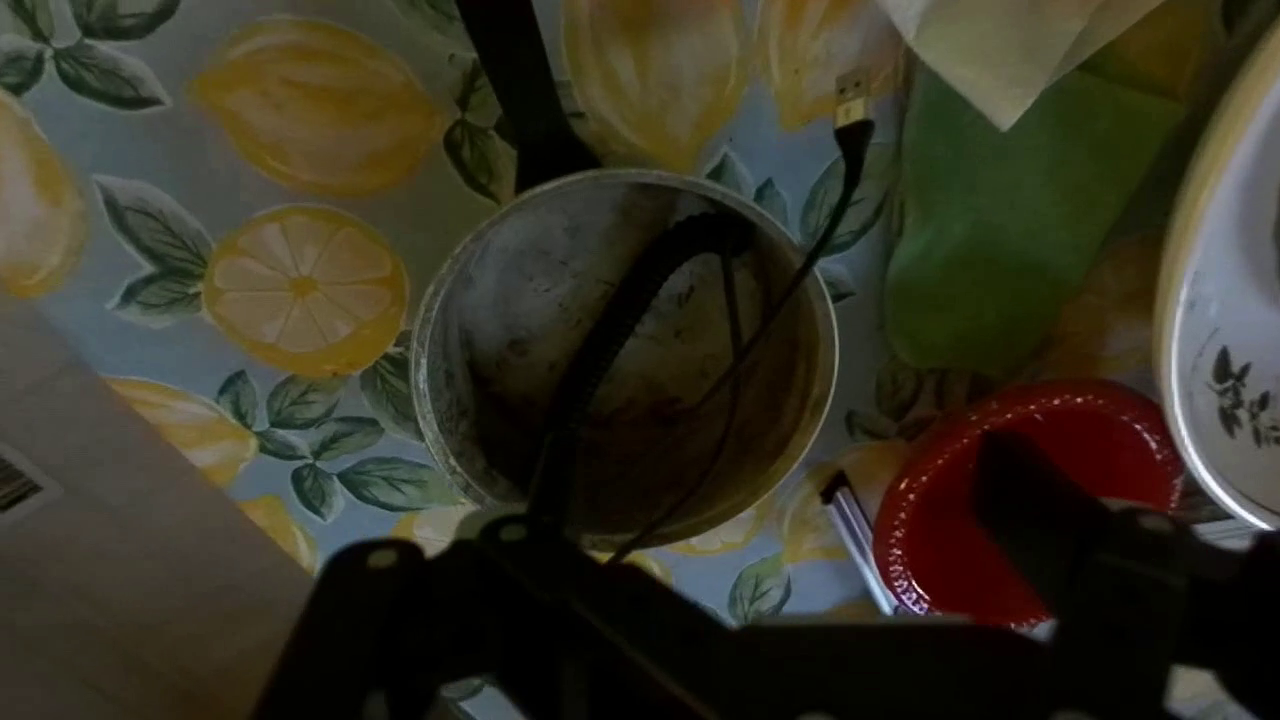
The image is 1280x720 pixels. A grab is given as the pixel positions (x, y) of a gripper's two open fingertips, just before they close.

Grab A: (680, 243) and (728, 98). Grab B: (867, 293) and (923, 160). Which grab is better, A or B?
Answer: A

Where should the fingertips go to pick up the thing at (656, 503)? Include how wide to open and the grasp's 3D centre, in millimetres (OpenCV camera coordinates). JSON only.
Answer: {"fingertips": [[729, 307], [841, 284]], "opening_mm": 45, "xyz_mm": [56, -28, 293]}

